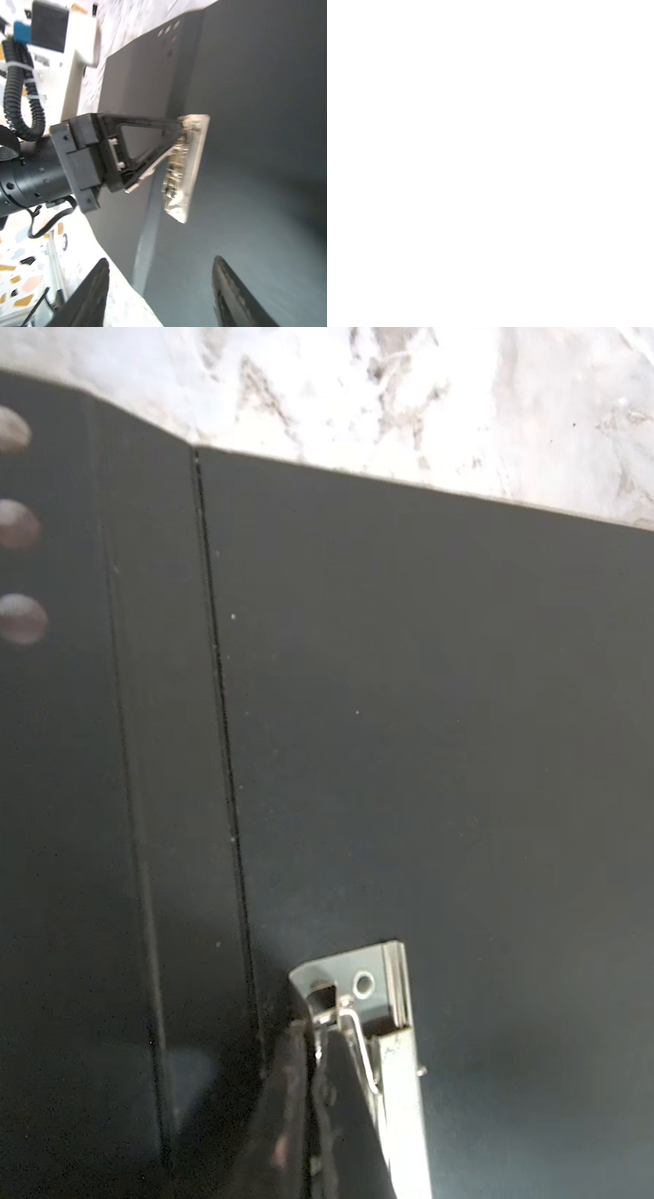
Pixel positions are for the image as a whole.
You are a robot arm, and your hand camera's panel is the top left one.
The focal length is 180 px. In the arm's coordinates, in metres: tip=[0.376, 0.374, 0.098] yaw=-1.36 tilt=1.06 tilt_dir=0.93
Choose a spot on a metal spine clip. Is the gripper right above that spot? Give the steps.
Metal spine clip: pixel (186, 166)
Going straight down, the gripper lands at: (231, 247)
Offset right in the picture: about -0.038 m
Offset up in the picture: about 0.065 m
Picture right, in the arm's axes = (cos(yaw), sin(yaw)) = (cos(-1.36), sin(-1.36)) = (0.209, -0.978)
Picture up, in the arm's axes = (-sin(yaw), cos(yaw)) = (0.978, 0.209)
Move = offset right * picture right + offset up * picture up = -0.038 * (0.209, -0.978) + 0.065 * (0.978, 0.209) = (0.056, 0.051) m
New position = tip + move = (0.376, 0.374) + (0.056, 0.051) = (0.432, 0.425) m
Distance to move = sqrt(0.056^2 + 0.051^2) = 0.076 m
Lined up (within 0.02 m)? 0.076 >= 0.02, so no
